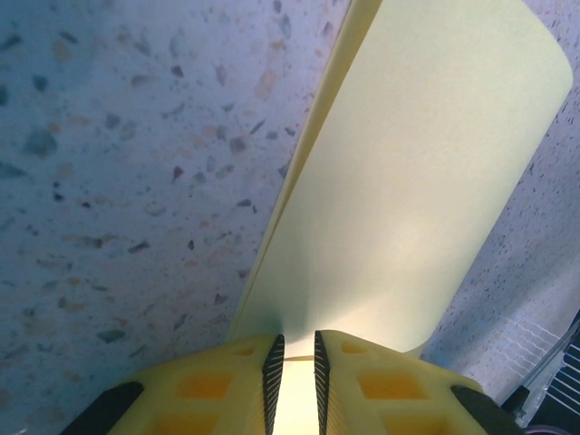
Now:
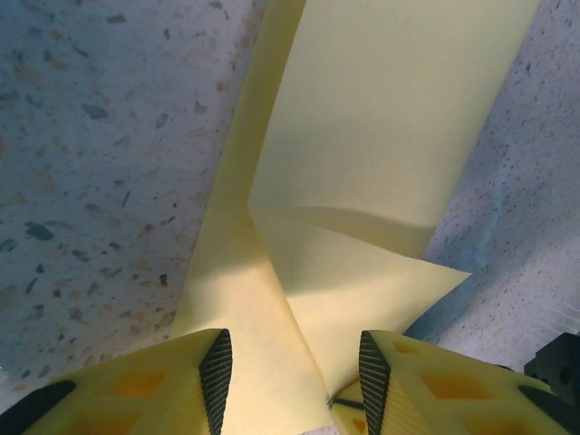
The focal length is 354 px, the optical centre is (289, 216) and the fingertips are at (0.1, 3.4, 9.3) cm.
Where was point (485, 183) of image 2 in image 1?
[481, 272]
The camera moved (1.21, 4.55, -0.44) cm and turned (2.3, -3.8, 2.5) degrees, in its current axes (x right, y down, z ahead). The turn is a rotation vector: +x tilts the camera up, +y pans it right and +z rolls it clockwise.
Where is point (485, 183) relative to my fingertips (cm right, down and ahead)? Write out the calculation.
Match in image 1: (481, 272)
Lens distortion: small
With the camera's turn undone = (481, 272) rotated by (-2.3, 3.8, -2.5) degrees = (517, 280)
Parallax in y = 280 - 183 = 97 px
Pixels from centre = 280 - 216 = 64 px
Depth = (focal length · move down - pixels from centre · move ahead) / parallax = (354 · 4.55 - 64 · (-0.44)) / 97 = (1610.7 - (-28.16)) / 97 = 1638.86 / 97 = 16.9 cm
Right of the camera = (x - centre x) · depth / focal length = (485 - 289) · 16.9 / 354 = 9.4 cm
Down from the camera = (y - centre y) · depth / focal length = (183 - 216) · 16.9 / 354 = -1.6 cm
Offset = (right, down, depth) - fingertips = (9.4, -1.6, 16.9) - (0.1, 3.4, 9.3) = (9.3, -5.0, 7.6) cm
Between the fingers? no
